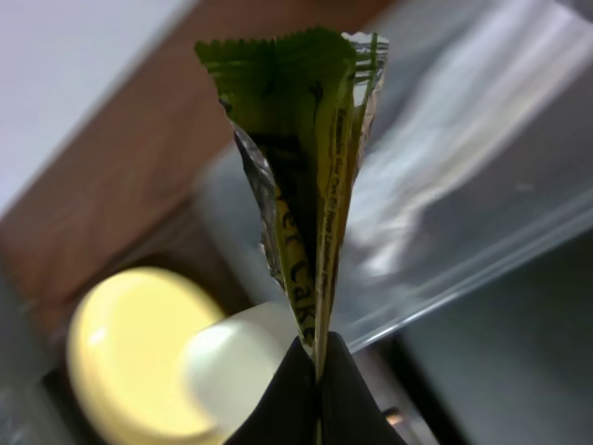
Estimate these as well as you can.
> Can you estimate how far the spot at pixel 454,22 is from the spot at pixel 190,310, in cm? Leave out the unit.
30.6
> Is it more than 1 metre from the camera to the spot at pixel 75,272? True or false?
False.
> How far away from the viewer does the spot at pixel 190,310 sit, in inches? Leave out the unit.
14.3
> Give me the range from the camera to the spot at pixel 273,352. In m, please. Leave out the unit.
0.259
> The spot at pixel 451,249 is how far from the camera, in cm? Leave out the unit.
28.1
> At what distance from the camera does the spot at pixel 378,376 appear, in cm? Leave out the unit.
31.2
